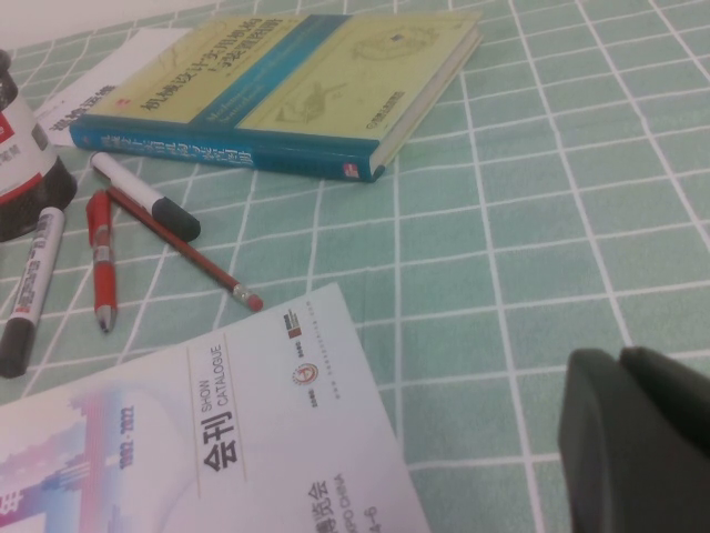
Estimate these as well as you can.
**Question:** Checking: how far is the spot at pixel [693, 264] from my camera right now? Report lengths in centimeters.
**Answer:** Approximately 29.1 centimeters

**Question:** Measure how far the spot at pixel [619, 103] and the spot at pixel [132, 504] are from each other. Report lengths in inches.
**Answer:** Approximately 13.3 inches

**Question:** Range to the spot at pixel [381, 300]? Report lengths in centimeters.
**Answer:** Approximately 32.1 centimeters

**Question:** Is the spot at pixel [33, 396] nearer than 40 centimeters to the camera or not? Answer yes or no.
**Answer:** Yes

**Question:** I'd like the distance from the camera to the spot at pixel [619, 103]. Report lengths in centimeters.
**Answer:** Approximately 39.8 centimeters

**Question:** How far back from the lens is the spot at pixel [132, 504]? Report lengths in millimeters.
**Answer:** Approximately 243 millimeters

